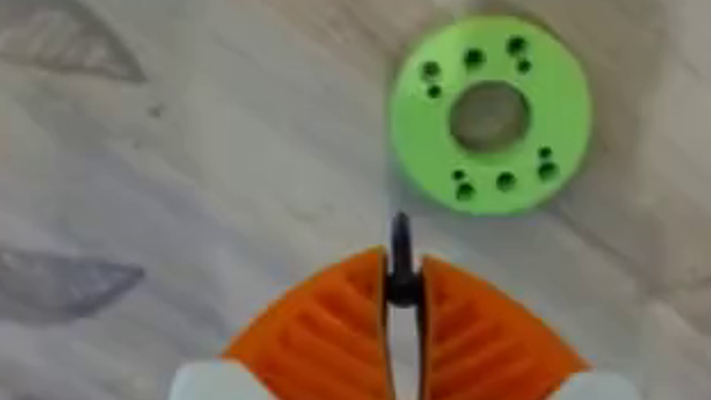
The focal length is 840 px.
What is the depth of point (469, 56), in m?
0.365
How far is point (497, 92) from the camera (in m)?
0.380
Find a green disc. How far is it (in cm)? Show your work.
Position in the image: (492, 53)
Edges: (389, 115), (590, 115)
Size in the image = 590 − 389 = 201 px
Actual size ≈ 8.8 cm
Depth = focal length × actual size / size in the image = 840 × 8.8 / 201 = 36.8 cm
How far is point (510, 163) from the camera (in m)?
0.377
